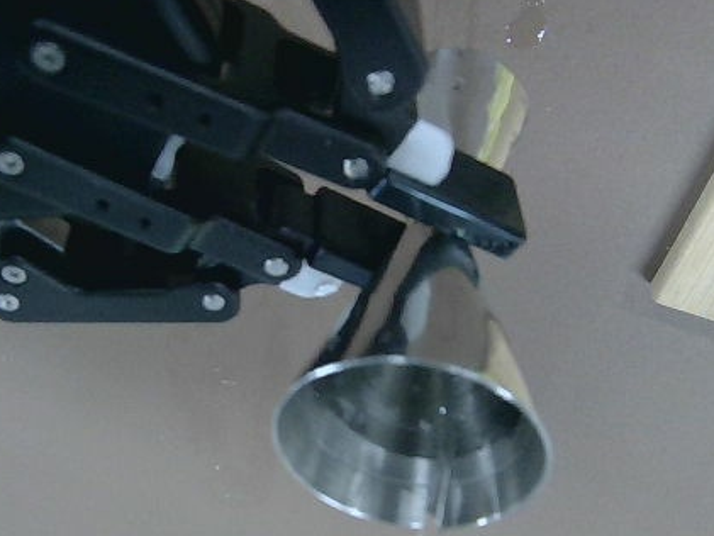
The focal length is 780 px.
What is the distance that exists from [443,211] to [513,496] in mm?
59

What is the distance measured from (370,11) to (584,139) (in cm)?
28.1

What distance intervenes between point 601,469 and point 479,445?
36.8 cm

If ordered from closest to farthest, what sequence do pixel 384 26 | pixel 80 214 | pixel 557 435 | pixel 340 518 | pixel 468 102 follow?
pixel 384 26 < pixel 80 214 < pixel 468 102 < pixel 557 435 < pixel 340 518

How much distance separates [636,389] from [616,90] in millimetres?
174

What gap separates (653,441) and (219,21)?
1.339 ft

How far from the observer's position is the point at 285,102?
0.475 feet

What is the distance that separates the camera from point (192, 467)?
56.6cm

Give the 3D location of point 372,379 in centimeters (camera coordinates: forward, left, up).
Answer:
(15.9, -0.3, -2.3)

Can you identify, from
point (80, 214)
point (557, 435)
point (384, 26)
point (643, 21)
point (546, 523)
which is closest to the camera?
point (384, 26)

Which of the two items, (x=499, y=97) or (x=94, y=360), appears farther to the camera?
(x=94, y=360)

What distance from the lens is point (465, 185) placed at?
0.561 feet

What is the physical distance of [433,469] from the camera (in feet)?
0.52

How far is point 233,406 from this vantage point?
526 millimetres

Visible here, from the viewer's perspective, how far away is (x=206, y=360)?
1.674ft

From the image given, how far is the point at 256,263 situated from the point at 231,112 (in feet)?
0.14

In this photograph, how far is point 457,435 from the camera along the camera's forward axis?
157 millimetres

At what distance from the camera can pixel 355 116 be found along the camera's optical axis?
15.0 cm

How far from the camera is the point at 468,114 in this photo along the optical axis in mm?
199

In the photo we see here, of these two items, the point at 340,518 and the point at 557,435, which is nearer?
the point at 557,435

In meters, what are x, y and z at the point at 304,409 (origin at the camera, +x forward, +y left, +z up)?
(0.148, 0.010, -0.027)

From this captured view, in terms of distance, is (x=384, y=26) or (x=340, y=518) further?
(x=340, y=518)

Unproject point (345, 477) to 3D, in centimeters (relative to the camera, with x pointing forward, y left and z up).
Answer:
(15.5, 0.2, -4.2)
